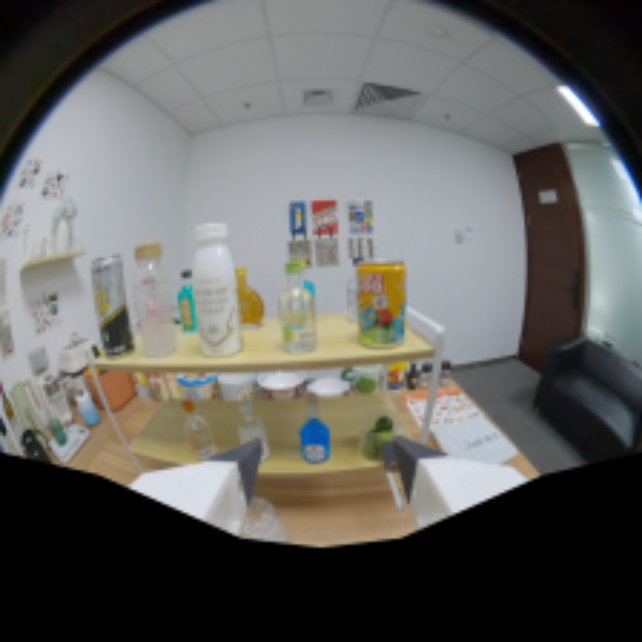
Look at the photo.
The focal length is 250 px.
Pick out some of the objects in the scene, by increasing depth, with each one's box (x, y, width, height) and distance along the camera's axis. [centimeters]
- white bottle: [192, 224, 52, 131]; 24.4 cm
- yellow beverage can: [358, 261, 49, 86]; 24.8 cm
- clear glass bottle: [135, 244, 43, 114]; 25.2 cm
- clear glass bottle: [278, 261, 40, 92]; 26.0 cm
- clear glass bottle: [181, 398, 37, 63]; 29.6 cm
- clear glass bottle: [238, 401, 31, 60]; 30.0 cm
- blue bottle: [298, 401, 32, 63]; 30.2 cm
- clear glass bottle: [178, 269, 20, 63]; 36.3 cm
- clear glass bottle: [235, 267, 29, 63]; 36.9 cm
- white bowl: [258, 370, 49, 23]; 74.0 cm
- white bowl: [307, 378, 43, 20]; 74.7 cm

